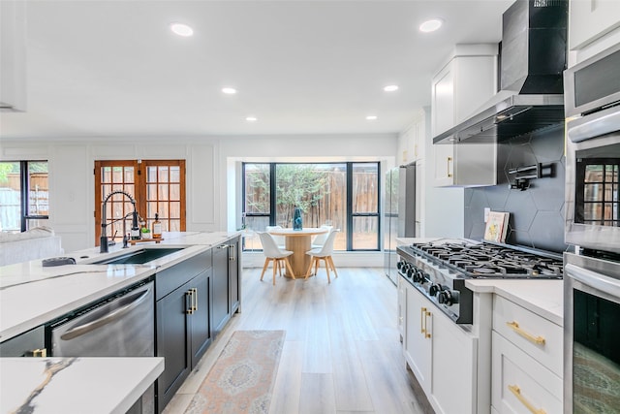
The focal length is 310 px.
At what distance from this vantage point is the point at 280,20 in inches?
77.0

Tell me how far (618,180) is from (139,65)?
10.1 ft

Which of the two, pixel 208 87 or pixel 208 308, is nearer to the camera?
pixel 208 308

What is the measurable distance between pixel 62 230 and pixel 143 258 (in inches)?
170

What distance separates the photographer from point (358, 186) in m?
6.06

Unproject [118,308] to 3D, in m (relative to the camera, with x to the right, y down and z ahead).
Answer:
(-0.87, 0.46, 1.40)

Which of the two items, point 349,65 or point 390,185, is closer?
point 349,65

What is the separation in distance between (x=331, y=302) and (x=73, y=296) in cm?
305

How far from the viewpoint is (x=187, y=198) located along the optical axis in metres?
5.45

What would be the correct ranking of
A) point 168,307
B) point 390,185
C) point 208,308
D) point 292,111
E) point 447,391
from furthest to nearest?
point 390,185 > point 292,111 > point 208,308 > point 168,307 > point 447,391

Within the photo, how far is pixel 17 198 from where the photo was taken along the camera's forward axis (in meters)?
5.69

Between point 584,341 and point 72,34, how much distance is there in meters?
3.11

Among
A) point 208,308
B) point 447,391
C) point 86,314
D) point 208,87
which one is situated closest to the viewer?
point 86,314

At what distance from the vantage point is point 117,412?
18.9 inches

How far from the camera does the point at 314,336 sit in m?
2.88

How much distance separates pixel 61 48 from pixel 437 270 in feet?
9.95

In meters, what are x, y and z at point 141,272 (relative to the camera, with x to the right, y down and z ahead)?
(-0.86, 0.34, 1.58)

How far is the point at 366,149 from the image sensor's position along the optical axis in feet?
17.4

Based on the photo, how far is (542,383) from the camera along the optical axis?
3.29ft

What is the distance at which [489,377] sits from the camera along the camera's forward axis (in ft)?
4.19

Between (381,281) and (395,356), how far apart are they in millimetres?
2300

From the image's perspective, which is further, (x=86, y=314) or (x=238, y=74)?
(x=238, y=74)

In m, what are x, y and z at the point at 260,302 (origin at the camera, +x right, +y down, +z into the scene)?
(-0.62, 1.20, 3.85)
